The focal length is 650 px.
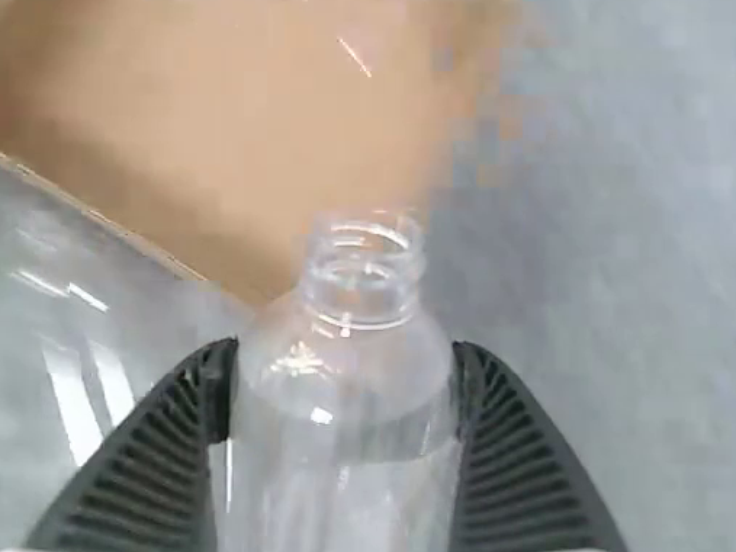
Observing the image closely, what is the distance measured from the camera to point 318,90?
10.57 inches

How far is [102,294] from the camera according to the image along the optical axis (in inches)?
9.58

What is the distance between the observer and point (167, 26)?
0.254 metres

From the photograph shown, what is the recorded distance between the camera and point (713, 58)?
323 mm

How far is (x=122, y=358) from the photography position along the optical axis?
0.244 m

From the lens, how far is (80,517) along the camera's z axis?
86 mm

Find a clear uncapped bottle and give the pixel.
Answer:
(357,289)

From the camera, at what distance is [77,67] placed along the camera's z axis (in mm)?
245

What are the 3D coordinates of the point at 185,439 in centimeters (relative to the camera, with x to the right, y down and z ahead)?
(-2.8, 2.5, 10.3)

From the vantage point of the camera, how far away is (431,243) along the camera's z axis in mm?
274

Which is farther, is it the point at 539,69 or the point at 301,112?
the point at 539,69

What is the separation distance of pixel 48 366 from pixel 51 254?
40 millimetres

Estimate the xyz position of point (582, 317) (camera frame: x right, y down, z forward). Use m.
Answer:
(0.094, 0.018, 0.285)

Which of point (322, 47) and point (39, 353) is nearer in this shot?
point (39, 353)

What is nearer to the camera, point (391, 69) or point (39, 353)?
point (39, 353)

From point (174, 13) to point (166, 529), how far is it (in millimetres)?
222

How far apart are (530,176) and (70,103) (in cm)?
19.1

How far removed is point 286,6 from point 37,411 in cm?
18.2
